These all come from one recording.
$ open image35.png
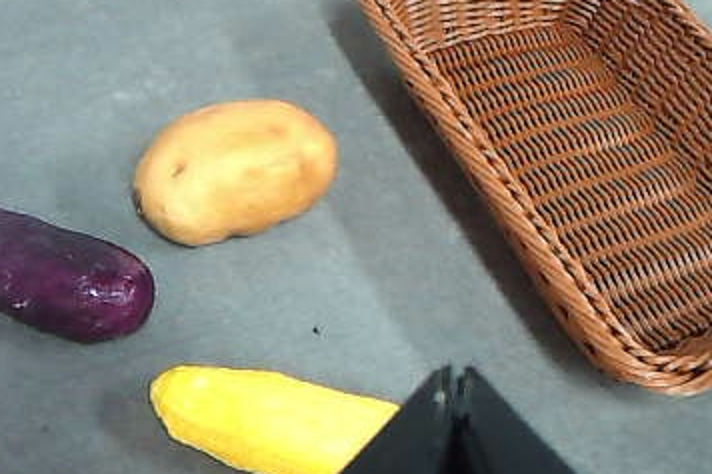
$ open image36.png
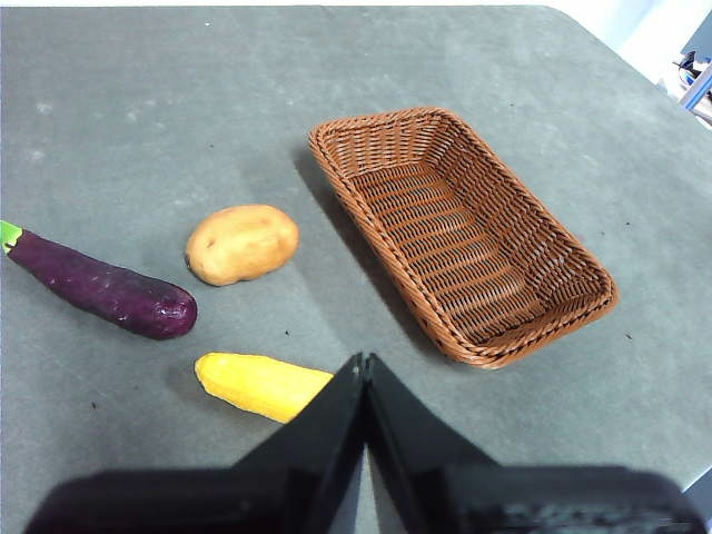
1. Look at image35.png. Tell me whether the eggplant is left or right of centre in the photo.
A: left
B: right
A: left
